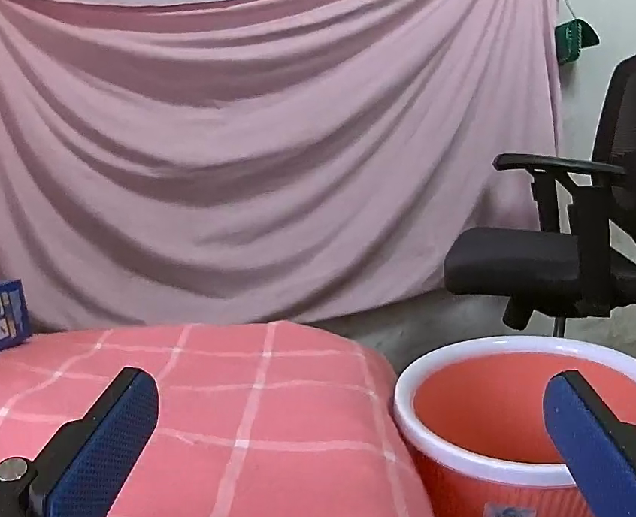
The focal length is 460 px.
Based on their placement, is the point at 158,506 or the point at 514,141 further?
the point at 514,141

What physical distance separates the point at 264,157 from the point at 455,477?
1.028 metres

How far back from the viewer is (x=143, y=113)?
1.189m

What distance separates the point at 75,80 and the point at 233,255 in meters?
0.705

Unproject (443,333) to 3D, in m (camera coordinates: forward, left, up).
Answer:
(1.407, -0.394, -0.238)

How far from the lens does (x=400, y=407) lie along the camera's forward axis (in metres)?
0.395

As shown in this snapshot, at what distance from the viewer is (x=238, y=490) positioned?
0.252 meters

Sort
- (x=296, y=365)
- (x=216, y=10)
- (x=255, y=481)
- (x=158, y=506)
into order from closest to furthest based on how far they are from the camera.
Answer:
(x=158, y=506) → (x=255, y=481) → (x=296, y=365) → (x=216, y=10)

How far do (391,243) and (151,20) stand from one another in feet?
3.103

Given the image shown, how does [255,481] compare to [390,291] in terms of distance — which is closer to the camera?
[255,481]

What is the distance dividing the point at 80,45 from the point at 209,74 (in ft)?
1.372

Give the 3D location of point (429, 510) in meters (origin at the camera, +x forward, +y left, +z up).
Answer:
(0.264, -0.070, -0.166)

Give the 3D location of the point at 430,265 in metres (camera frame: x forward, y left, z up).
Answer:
(1.301, -0.322, -0.022)

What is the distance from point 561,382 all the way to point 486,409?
0.460 metres

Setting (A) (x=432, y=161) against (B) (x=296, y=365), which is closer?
(B) (x=296, y=365)

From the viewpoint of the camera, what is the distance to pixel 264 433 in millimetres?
322

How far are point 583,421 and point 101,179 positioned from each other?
1320 millimetres

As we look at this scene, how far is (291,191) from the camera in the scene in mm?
1252

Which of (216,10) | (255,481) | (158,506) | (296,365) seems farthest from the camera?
(216,10)

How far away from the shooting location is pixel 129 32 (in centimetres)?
113.0

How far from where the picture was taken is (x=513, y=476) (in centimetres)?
29.0

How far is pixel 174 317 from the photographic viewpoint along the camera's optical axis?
1.262 meters

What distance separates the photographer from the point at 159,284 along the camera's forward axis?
126.3 centimetres
